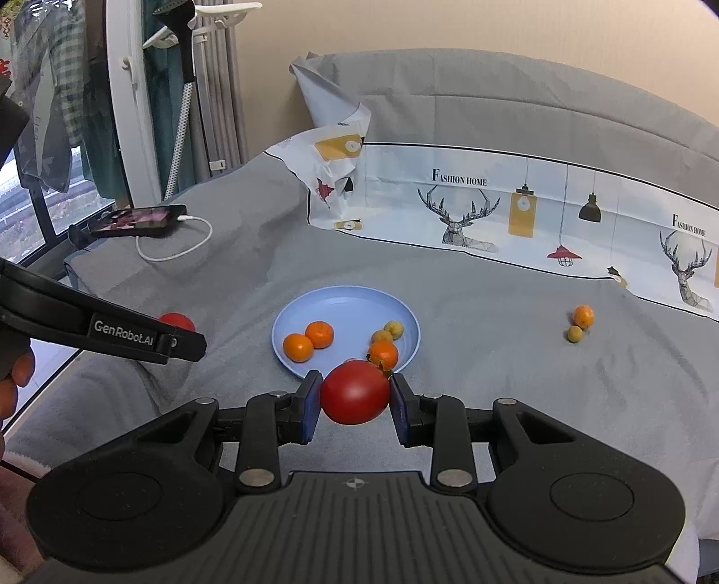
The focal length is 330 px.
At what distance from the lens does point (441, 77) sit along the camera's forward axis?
622 mm

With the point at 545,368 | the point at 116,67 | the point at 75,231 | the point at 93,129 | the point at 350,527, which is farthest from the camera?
the point at 75,231

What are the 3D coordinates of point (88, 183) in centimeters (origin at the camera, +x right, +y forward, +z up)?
(-203.3, 181.8, 88.9)

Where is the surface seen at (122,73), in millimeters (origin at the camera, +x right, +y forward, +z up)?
(-803, 735, 780)

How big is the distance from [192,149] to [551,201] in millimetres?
1003

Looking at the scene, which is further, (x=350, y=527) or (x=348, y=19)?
(x=348, y=19)

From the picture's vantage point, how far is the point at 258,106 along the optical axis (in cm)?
99.7

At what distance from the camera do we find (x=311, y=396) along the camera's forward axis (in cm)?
11.5

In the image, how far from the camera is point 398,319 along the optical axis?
477mm

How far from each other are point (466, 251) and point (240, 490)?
2.178 ft

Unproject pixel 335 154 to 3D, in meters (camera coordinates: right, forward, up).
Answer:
(-0.050, 0.730, 0.342)

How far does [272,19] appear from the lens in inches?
31.01

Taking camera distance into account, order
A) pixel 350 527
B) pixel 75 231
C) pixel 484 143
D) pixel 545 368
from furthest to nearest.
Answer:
pixel 75 231
pixel 484 143
pixel 545 368
pixel 350 527

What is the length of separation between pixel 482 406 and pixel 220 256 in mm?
415

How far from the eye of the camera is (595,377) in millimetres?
377

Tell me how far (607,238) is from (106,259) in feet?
3.081

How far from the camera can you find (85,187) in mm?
1841

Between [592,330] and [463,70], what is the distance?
0.601m

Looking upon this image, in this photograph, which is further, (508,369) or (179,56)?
(179,56)

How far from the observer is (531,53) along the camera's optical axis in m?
0.589

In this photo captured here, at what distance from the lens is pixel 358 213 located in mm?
786

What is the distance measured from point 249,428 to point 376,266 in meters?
0.543
